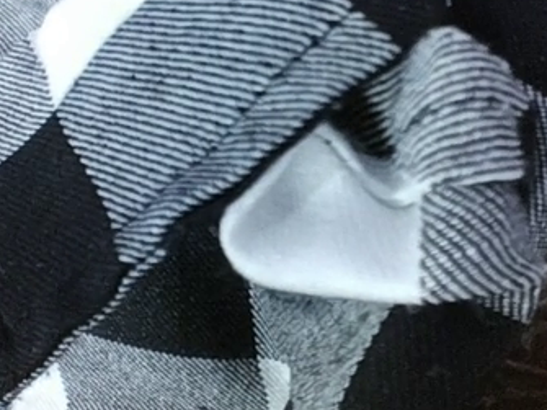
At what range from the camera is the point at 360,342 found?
0.07 m

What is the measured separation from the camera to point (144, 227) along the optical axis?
0.07m

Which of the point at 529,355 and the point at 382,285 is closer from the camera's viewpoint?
the point at 382,285

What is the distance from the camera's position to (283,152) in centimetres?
6.2

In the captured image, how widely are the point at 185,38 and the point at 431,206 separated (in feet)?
0.11

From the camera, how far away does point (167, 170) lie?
0.06 metres

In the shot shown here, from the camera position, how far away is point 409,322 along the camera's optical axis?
61 millimetres

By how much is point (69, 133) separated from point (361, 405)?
2.01 inches

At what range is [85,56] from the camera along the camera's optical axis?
7.3cm

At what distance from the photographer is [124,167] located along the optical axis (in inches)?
2.62

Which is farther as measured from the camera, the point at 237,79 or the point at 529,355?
the point at 529,355

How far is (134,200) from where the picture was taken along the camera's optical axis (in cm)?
6.5

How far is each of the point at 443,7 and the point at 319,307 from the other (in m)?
0.04

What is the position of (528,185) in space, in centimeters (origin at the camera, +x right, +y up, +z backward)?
(2.8, 0.2, -5.7)

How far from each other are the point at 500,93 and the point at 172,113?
3.7 cm

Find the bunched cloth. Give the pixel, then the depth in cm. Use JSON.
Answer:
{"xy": [185, 35], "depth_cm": 6.5}

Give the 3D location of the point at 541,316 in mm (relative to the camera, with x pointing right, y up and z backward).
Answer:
(45, -20, -87)
